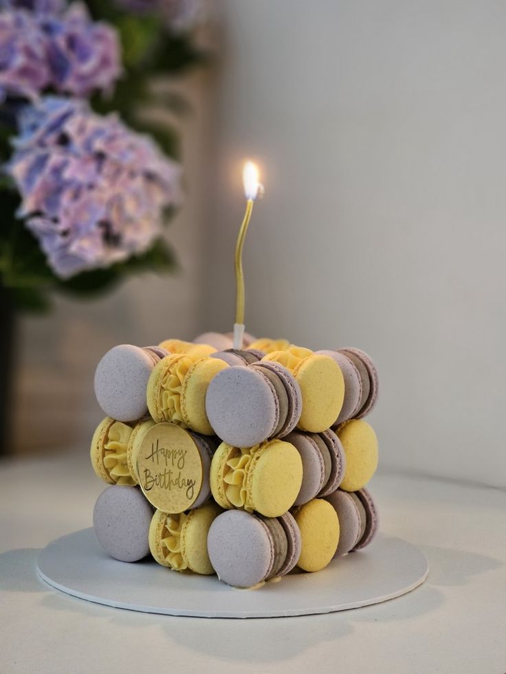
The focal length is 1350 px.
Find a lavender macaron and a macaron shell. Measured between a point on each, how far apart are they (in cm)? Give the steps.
Lavender macaron: at (253, 403), depth: about 69.3 cm
Macaron shell: at (123, 523), depth: about 74.6 cm
Offset in the image plane: about 9.9 cm
Depth offset = 74.6 - 69.3 = 5.3 cm
Straight-line distance = sqrt(offset in the image plane^2 + depth offset^2) = sqrt(9.9^2 + 5.3^2) = 11.2 cm
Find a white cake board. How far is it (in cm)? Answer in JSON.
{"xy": [221, 600], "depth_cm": 69.1}
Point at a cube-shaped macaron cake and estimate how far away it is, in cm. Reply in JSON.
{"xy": [234, 456], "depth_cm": 71.6}
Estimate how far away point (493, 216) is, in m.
1.005
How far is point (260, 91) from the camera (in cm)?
125.4
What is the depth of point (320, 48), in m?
1.173
